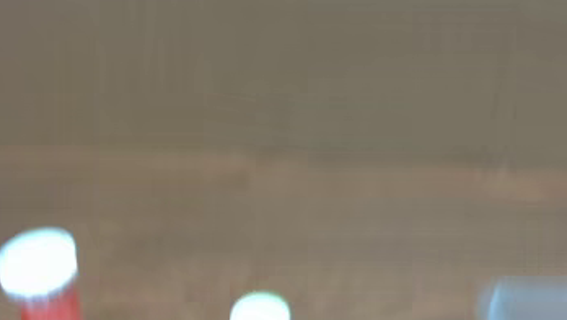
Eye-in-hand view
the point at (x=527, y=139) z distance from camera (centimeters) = 63
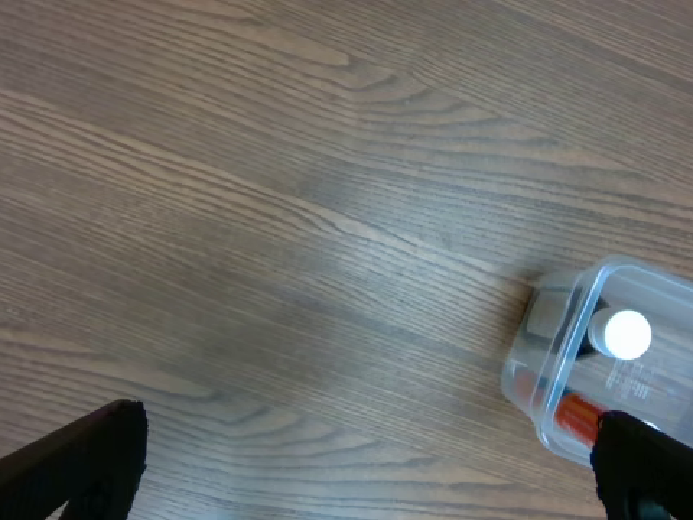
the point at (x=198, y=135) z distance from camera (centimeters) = 37
